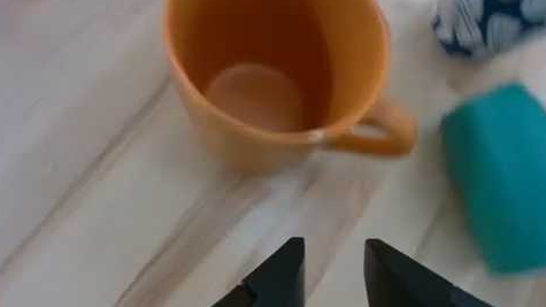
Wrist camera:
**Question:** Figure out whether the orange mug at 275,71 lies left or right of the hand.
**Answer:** Left

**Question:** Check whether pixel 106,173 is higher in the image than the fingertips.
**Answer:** Yes

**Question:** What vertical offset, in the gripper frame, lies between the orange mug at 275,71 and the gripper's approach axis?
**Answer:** Up by 4.5 cm

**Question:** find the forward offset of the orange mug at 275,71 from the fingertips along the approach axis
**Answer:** Approximately 14.2 cm

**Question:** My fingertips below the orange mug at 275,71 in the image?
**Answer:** Yes

